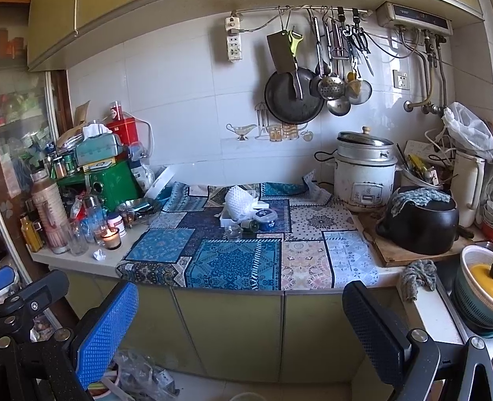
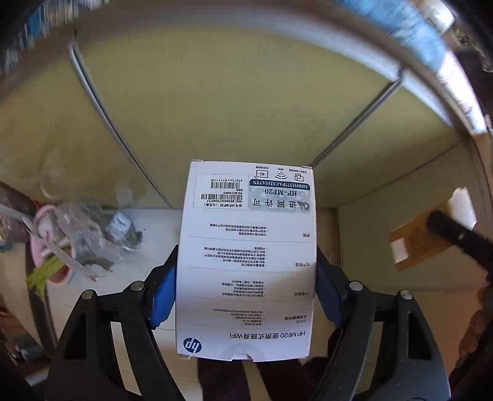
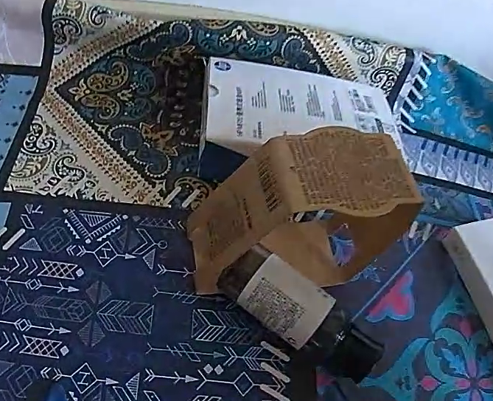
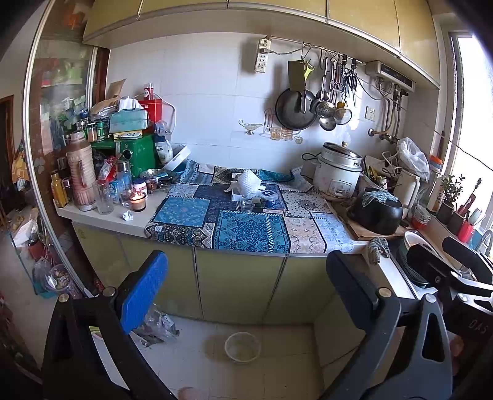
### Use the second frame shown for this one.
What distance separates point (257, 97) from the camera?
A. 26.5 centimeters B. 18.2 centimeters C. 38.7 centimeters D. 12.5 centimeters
B.

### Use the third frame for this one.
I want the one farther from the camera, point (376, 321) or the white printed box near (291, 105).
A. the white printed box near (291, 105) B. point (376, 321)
A.

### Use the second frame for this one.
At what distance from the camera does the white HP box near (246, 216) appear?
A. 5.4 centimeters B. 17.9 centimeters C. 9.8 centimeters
C.

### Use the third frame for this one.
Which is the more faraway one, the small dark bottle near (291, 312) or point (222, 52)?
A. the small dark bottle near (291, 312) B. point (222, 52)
B.

